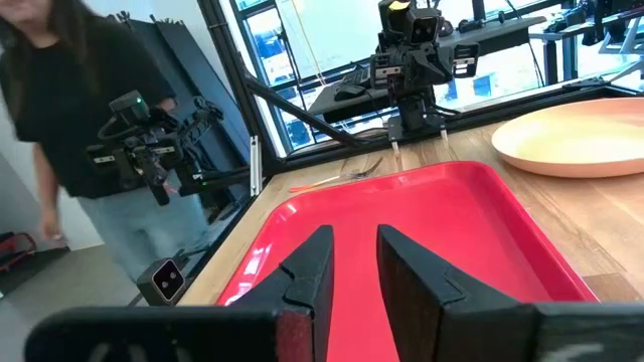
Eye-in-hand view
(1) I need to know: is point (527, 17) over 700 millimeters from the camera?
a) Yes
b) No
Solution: a
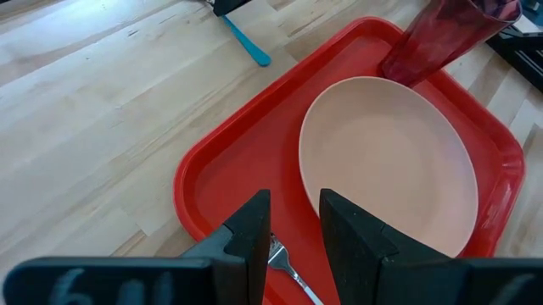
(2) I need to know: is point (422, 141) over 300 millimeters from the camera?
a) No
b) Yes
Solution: b
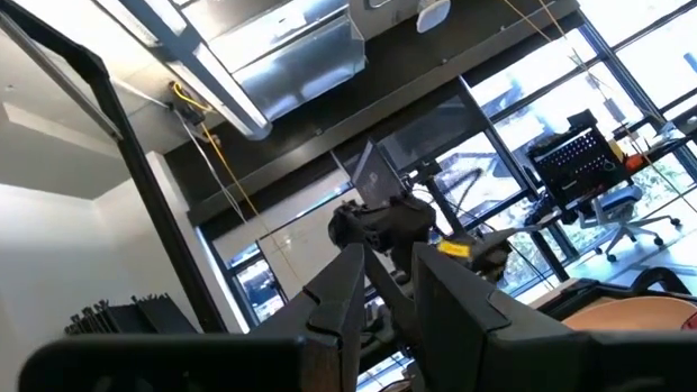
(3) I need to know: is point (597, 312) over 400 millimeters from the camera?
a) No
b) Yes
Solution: b
